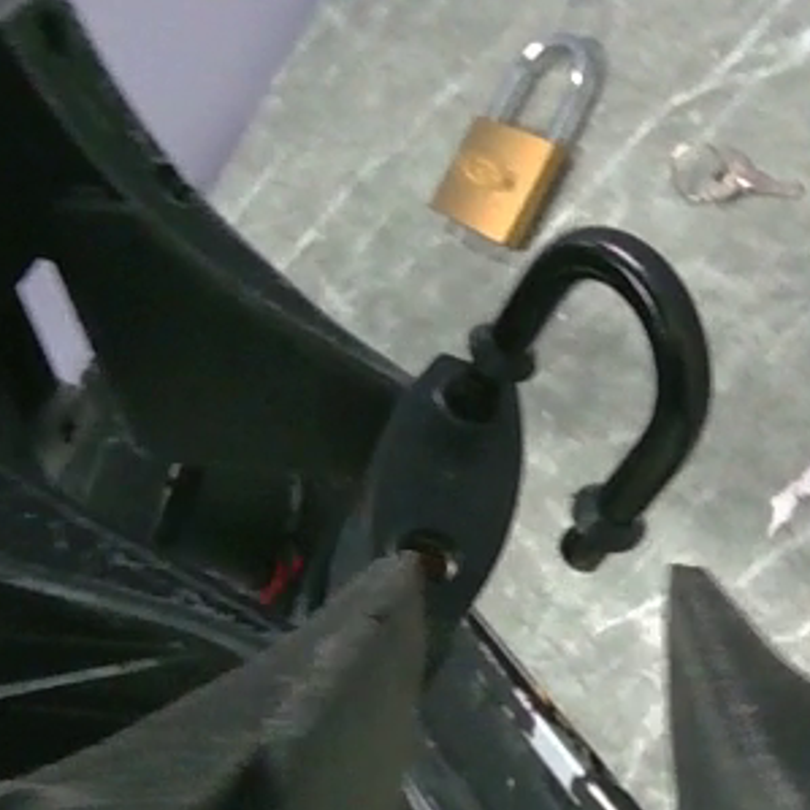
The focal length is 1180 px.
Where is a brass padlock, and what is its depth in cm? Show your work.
Pixel: (510, 158)
Opposite edges: (474, 234), (574, 35)
Size in pixels = √((574 - 474)² + (234 - 35)²) = 223 px
Actual size ≈ 10.5 cm
Depth = focal length × actual size / size in pixels = 1180 × 10.5 / 223 = 55.6 cm
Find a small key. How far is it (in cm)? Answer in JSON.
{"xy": [711, 172], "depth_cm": 46.9}
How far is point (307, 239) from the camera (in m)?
0.659
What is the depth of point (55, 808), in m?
0.071
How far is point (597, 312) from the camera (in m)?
0.490
